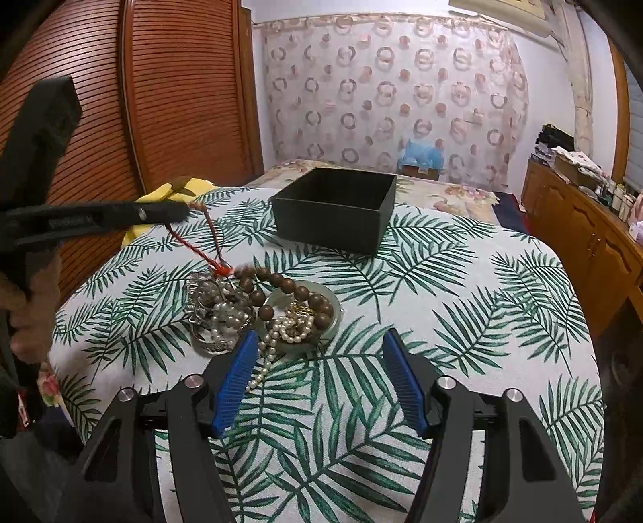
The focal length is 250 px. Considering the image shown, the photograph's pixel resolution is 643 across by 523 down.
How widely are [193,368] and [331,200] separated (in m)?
0.303

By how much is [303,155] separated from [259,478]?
7.859 feet

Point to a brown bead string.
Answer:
(281, 281)

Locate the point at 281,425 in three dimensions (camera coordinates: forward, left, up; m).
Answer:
(0.139, 0.025, -0.100)

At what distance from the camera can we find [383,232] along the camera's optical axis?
0.908ft

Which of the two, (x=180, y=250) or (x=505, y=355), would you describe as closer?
(x=505, y=355)

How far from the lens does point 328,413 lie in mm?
144

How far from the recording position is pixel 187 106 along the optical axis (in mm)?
801

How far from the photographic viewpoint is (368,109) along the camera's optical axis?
67.31 inches

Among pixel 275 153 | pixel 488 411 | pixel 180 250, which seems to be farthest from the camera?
pixel 275 153

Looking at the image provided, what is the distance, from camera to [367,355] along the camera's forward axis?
178 mm

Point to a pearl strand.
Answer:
(269,358)

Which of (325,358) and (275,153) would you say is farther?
(275,153)

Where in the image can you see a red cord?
(197,252)

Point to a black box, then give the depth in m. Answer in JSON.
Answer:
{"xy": [338, 209], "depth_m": 0.248}

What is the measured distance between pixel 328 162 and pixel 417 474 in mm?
2312

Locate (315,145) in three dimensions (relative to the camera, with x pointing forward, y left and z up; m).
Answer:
(2.063, 0.047, 1.154)

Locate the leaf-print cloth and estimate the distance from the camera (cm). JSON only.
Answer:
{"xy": [462, 322], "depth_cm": 19.1}

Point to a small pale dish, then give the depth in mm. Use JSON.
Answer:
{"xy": [332, 299], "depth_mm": 211}

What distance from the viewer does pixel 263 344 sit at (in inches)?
7.14

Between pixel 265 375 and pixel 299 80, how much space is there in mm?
2335

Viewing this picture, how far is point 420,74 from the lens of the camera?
1.367 metres

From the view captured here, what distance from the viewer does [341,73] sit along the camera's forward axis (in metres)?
1.567
